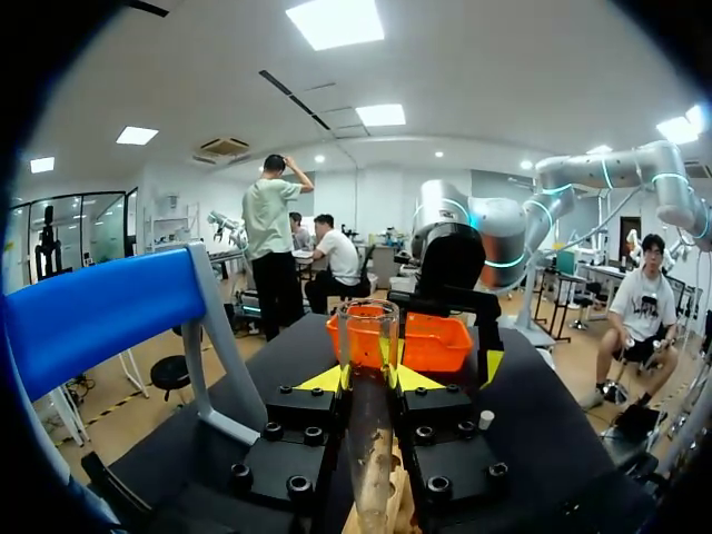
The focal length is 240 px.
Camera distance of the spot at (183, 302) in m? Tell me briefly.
Roughly 0.17 meters.

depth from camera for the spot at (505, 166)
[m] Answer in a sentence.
The depth is 3.98 meters.

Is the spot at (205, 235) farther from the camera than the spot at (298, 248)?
Yes.

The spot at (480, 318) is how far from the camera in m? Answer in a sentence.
The camera is 0.25 meters from the spot at (480, 318).

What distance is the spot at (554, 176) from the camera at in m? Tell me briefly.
Approximately 0.44 meters.

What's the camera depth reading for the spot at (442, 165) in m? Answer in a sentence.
It's roughly 4.61 meters from the lens.

